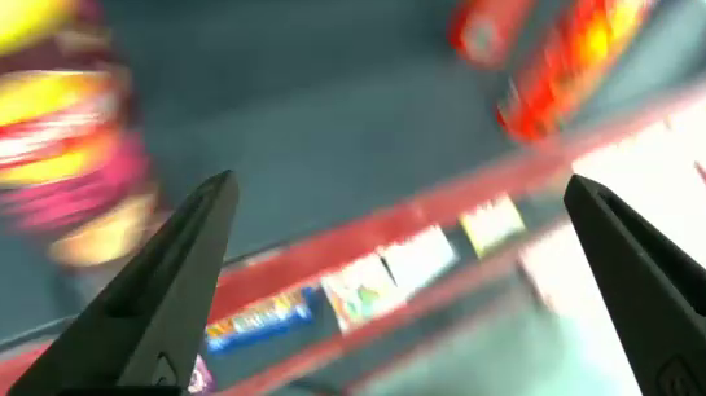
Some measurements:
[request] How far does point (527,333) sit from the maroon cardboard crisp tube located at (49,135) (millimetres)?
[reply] Estimated: 1327 millimetres.
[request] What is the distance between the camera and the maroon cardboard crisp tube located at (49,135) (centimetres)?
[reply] Roughly 16.1 centimetres from the viewpoint.
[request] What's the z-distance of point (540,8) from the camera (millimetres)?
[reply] 538 millimetres from the camera.
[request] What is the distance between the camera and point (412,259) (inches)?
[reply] 30.2 inches.
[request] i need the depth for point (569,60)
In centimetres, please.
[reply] Roughly 34.3 centimetres.
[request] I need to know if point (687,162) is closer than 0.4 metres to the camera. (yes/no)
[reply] no
